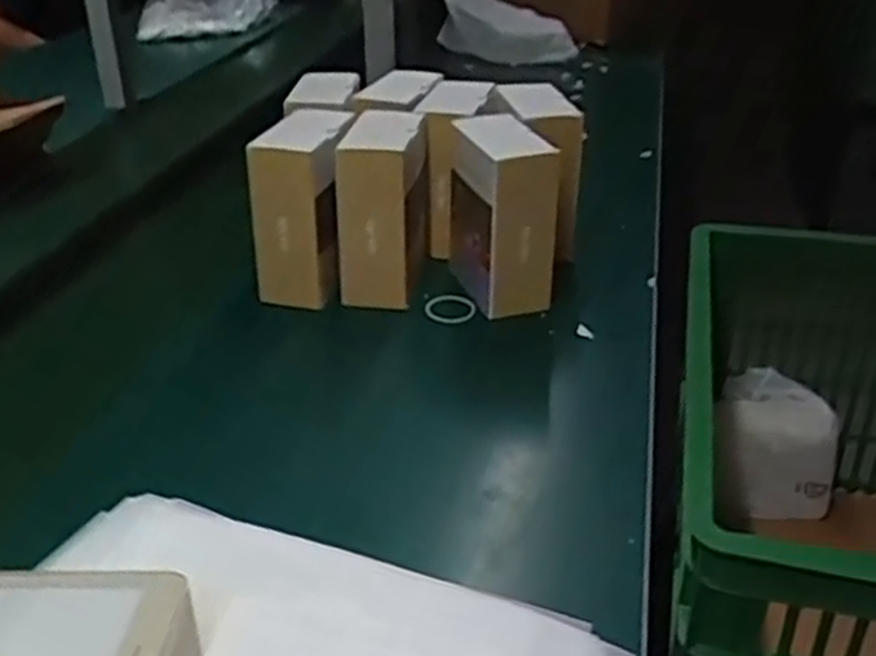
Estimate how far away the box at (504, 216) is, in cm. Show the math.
Edges: (508, 113), (500, 318)
Real size: about 20.3 cm
Apparent size = sqrt((508 - 500)^2 + (318 - 113)^2) = 205 px
Focal length: about 910 px
Distance from the camera = focal length * real size / apparent size = 910 * 20.3 / 205 = 90.1 cm
